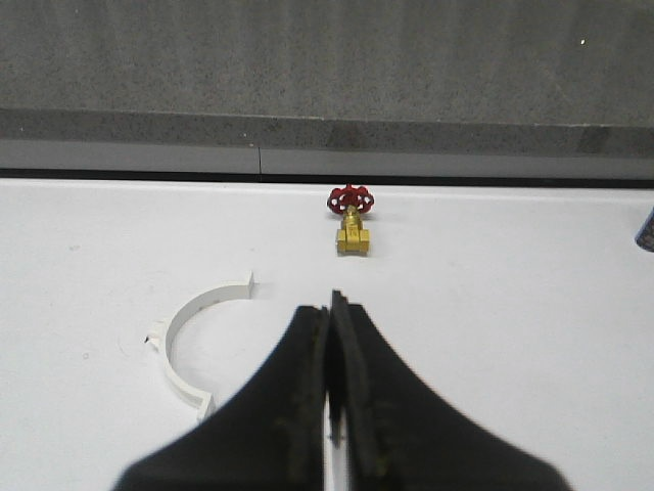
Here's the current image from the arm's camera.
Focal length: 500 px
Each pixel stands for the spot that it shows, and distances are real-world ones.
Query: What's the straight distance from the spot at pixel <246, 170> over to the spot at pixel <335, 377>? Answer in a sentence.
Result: The spot at pixel <335, 377> lies at a distance from the spot at pixel <246, 170> of about 20.6 inches.
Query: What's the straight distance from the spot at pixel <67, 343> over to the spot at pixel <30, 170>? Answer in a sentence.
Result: The spot at pixel <30, 170> lies at a distance from the spot at pixel <67, 343> of about 10.9 inches.
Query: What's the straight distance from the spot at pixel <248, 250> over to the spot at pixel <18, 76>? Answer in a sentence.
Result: The spot at pixel <18, 76> lies at a distance from the spot at pixel <248, 250> of about 14.0 inches.
